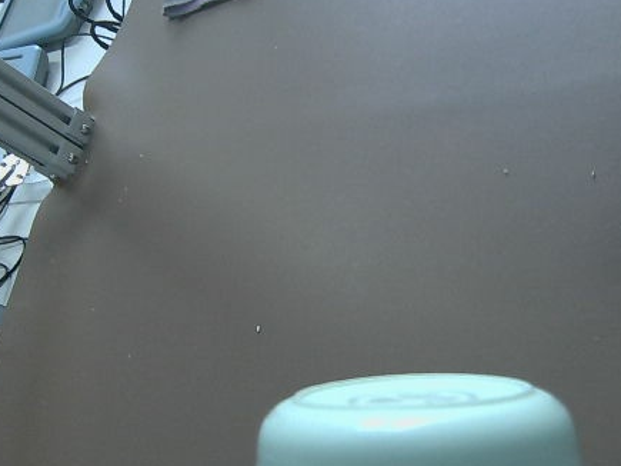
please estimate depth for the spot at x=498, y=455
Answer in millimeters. Looks like 94 millimeters.
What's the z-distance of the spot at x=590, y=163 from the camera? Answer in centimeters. Depth: 37.2 centimeters.
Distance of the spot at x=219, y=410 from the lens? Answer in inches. Maybe 17.7 inches.
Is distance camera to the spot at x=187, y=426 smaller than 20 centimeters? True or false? False
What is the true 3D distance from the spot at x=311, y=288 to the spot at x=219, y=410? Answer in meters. Looks like 0.100 meters.
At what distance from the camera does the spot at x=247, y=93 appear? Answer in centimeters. 57.5 centimeters or so.
